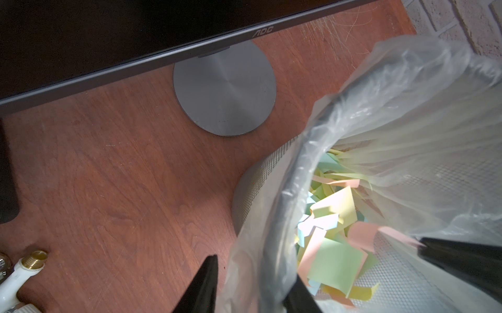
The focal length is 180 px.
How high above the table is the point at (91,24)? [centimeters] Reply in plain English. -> Its height is 18.9cm.
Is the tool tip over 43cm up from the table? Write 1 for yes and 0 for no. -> 0
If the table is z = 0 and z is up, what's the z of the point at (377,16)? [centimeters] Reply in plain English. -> It's 0.0cm up.
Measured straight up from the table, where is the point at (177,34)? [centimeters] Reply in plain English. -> Its height is 18.4cm.
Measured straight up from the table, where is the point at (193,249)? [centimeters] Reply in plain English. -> Its height is 0.0cm.
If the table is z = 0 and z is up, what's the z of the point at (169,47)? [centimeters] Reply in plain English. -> Its height is 18.1cm.
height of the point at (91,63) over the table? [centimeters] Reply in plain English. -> Its height is 18.1cm.
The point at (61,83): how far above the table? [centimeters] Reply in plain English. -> It's 17.9cm up.
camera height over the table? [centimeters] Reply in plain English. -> It's 32.4cm up.
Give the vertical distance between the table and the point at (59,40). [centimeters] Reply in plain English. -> Its height is 18.7cm.
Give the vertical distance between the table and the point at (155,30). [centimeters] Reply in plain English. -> Its height is 18.5cm.
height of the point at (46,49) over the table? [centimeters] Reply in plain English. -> It's 18.6cm up.
